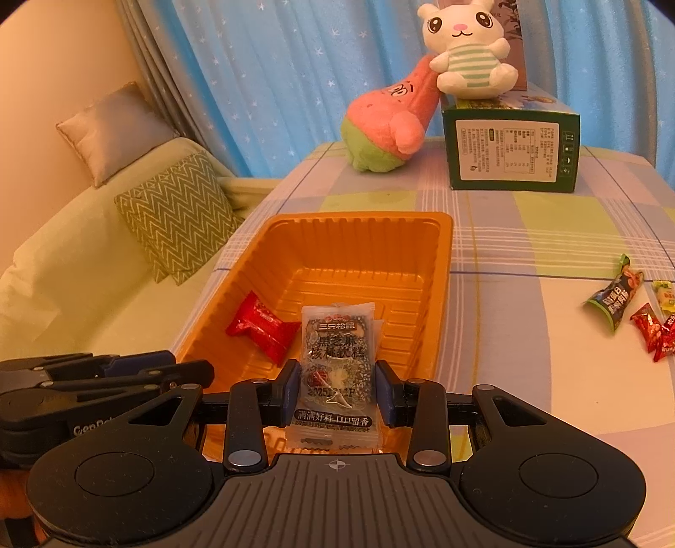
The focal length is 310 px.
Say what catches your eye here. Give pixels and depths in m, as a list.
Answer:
- tray [359,221]: 0.331 m
- grey sachet [336,371]: 0.137 m

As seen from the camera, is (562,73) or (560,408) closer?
(560,408)

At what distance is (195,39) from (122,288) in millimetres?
1026

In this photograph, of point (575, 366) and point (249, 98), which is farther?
point (249, 98)

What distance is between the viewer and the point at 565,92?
0.473m

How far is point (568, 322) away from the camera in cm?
24.4

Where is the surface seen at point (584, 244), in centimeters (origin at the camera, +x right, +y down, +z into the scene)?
(30.2, -5.8, 29.6)

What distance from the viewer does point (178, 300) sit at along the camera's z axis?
0.982 m

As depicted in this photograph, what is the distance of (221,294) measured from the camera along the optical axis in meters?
0.297

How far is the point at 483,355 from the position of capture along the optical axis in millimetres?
254

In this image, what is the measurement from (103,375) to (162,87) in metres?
1.478

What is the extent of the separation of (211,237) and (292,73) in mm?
658

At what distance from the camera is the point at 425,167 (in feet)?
1.645

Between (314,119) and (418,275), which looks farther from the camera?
(314,119)

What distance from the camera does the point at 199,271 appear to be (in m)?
1.075

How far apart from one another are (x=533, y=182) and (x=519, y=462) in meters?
0.456

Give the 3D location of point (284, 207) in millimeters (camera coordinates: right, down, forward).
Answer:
(-88, -144, 518)

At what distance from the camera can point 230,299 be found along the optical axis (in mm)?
304
